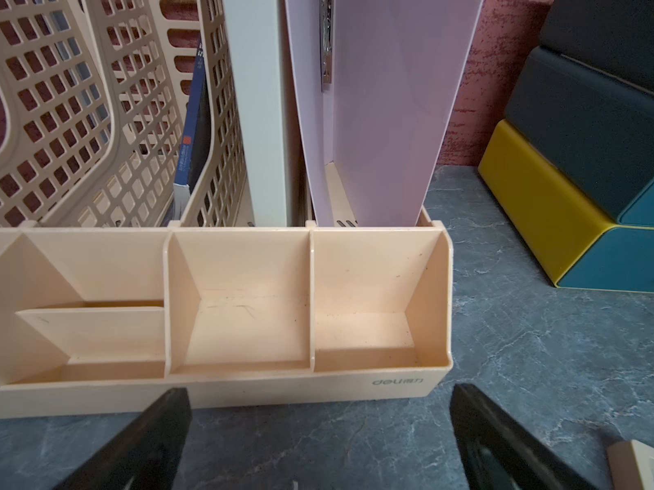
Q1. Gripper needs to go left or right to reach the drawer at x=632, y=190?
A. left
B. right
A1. B. right

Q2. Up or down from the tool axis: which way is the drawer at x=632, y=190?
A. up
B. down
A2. A. up

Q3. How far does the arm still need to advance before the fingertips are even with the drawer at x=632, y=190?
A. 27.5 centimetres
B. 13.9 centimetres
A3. B. 13.9 centimetres

